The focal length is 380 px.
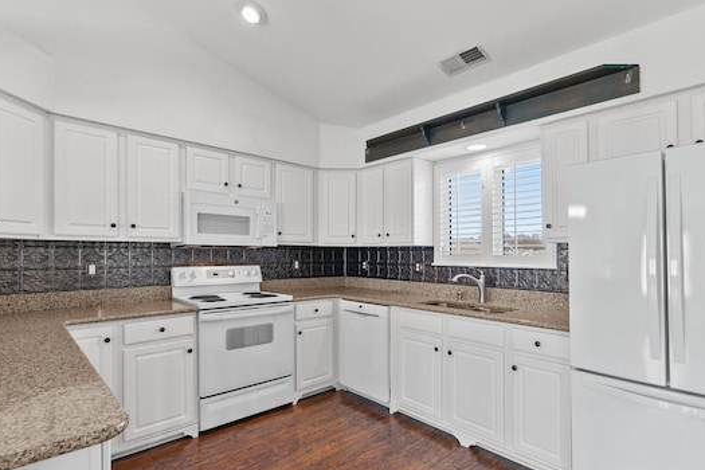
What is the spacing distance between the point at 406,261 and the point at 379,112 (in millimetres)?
1467

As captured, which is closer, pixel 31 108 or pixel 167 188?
pixel 31 108

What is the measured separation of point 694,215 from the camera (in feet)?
4.99

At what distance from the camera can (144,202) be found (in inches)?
115

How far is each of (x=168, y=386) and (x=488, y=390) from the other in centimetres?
214

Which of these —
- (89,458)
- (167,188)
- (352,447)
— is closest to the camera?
(89,458)

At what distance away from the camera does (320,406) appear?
321cm

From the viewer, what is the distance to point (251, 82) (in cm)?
354

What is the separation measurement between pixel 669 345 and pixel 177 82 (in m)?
3.54

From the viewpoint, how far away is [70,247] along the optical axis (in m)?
2.83

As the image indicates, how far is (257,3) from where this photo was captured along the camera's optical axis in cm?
269

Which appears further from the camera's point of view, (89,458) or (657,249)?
(657,249)

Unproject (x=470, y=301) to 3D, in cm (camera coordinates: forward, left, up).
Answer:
(317, -100, -57)

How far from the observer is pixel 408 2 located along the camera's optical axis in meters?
2.36

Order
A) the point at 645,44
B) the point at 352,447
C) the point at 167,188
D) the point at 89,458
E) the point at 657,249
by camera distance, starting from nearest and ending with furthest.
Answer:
the point at 89,458
the point at 657,249
the point at 645,44
the point at 352,447
the point at 167,188

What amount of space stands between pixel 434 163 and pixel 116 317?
280 cm

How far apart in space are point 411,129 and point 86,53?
243cm

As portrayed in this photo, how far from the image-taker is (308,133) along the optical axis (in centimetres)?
394

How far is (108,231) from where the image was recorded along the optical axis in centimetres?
275

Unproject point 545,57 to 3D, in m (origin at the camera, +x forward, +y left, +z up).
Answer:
(2.49, -1.26, 1.15)

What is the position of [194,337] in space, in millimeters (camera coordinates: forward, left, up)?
(2757, 1127, -740)

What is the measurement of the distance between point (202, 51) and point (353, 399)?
3.21 m

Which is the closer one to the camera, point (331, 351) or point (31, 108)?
point (31, 108)
